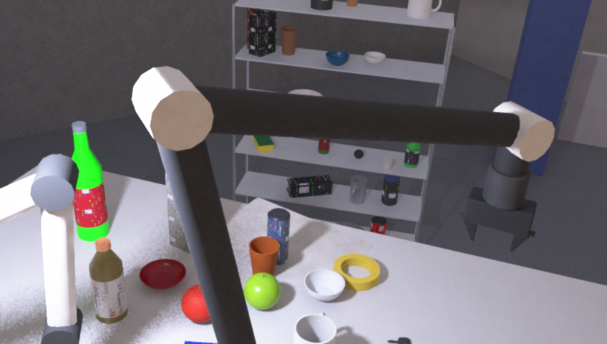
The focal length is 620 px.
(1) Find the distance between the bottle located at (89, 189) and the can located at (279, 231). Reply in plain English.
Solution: Best guess: 0.46 m.
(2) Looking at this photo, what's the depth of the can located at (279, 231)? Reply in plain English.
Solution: I'd say 1.43 m.
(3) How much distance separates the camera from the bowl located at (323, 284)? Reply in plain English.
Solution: Maybe 1.42 m.
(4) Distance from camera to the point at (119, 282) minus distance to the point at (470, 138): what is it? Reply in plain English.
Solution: It's 0.32 m farther away.
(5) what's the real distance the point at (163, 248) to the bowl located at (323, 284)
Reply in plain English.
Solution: I'd say 0.41 m.
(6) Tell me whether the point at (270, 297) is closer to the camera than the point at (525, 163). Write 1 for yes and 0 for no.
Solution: 0
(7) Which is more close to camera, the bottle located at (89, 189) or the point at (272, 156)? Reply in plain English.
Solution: That would be the bottle located at (89, 189).
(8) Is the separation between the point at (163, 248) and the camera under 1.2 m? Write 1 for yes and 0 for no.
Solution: 0
